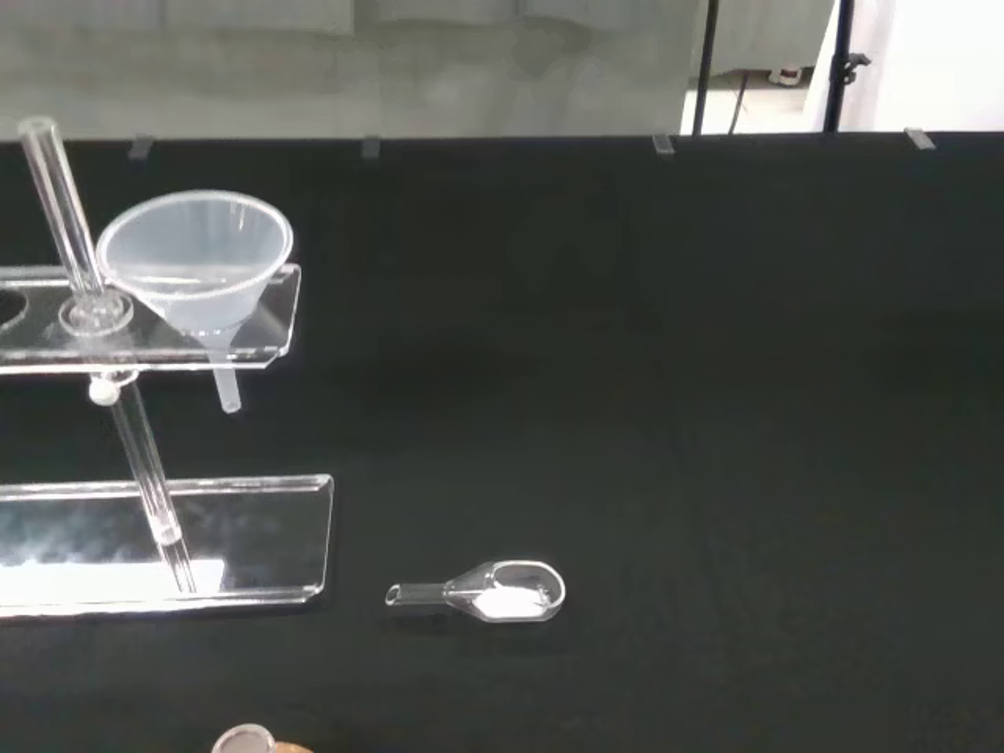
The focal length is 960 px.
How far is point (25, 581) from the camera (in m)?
0.585
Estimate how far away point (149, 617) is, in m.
0.569
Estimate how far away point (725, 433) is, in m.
0.700
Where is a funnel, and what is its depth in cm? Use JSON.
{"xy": [196, 259], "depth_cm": 49.7}
